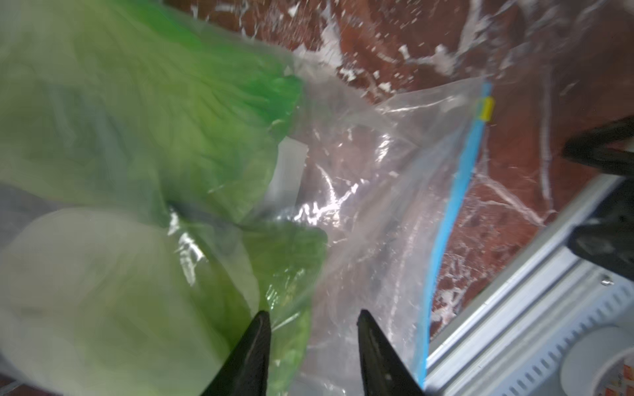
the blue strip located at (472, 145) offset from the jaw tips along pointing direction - 129 millimetres.
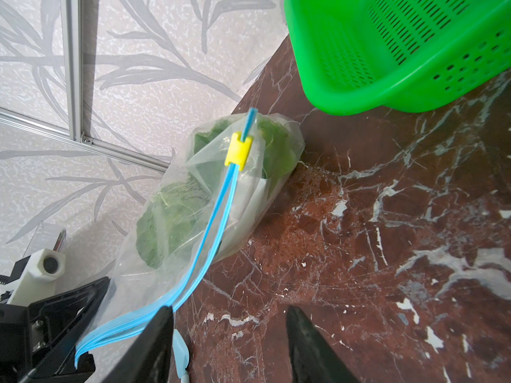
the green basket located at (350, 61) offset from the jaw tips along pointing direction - 202 millimetres.
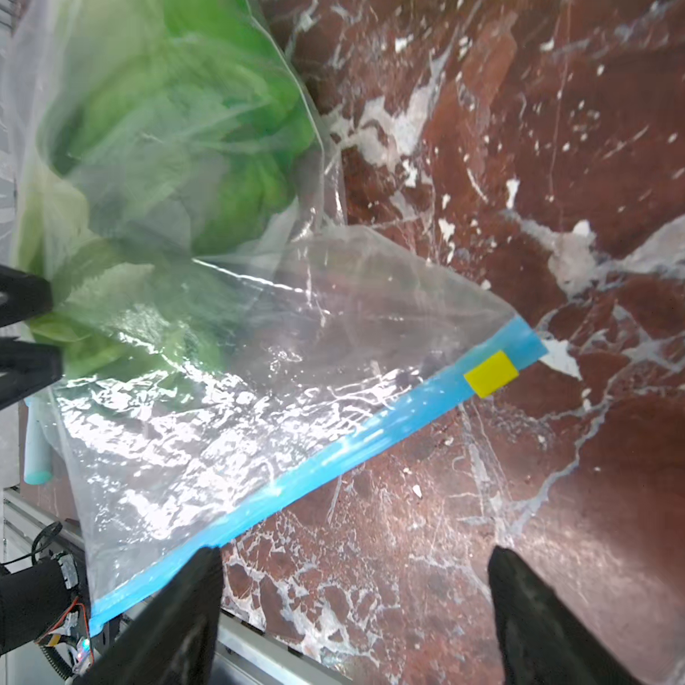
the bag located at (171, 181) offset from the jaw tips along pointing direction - 117 millimetres.
